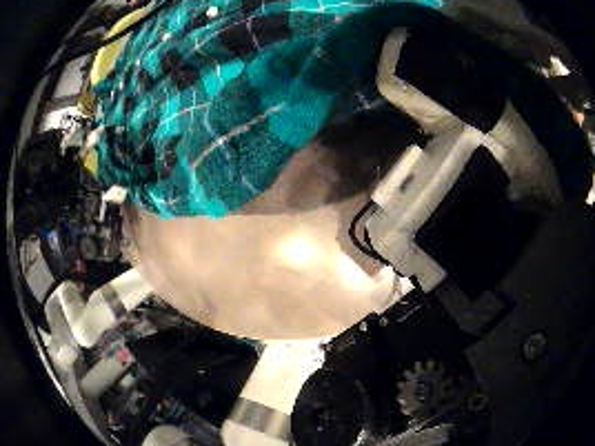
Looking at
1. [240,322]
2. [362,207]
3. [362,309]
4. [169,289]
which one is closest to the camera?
[362,207]

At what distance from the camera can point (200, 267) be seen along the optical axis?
17.3 cm

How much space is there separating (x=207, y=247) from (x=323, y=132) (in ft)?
0.484

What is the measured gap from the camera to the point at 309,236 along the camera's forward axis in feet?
0.382

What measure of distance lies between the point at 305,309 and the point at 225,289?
90mm

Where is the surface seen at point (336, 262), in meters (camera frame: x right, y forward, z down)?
(0.027, 0.116, 0.029)

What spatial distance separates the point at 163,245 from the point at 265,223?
0.176m

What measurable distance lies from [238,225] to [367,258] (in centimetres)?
10.2

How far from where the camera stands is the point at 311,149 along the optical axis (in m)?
0.097

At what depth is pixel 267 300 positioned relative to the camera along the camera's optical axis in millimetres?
152

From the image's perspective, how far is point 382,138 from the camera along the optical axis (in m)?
0.082

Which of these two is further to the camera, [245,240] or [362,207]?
[245,240]

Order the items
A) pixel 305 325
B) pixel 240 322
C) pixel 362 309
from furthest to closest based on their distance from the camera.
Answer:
pixel 240 322
pixel 305 325
pixel 362 309

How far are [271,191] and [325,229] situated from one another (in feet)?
0.148

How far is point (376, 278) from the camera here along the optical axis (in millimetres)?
109

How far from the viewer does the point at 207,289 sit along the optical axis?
0.184 m

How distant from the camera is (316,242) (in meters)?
0.116

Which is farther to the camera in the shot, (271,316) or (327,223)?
(271,316)

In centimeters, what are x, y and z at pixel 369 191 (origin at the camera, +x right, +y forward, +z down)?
(4.3, 9.4, -1.9)

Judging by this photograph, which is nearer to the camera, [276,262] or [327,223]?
[327,223]

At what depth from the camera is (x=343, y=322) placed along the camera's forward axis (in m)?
0.132

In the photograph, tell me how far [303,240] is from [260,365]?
26.2 centimetres

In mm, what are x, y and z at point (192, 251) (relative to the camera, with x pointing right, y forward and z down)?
(-118, 170, 33)
